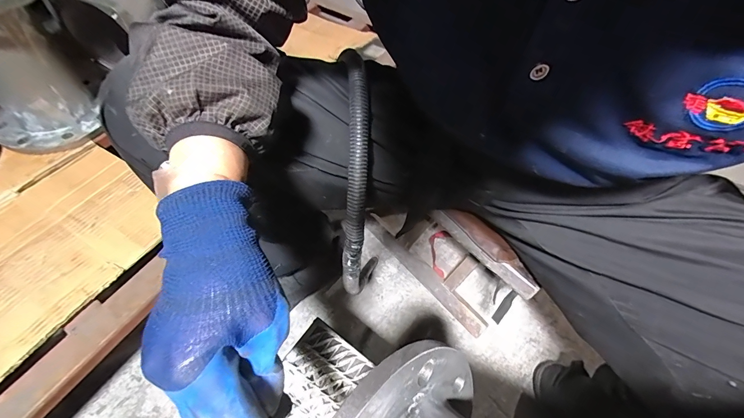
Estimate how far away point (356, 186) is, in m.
0.376
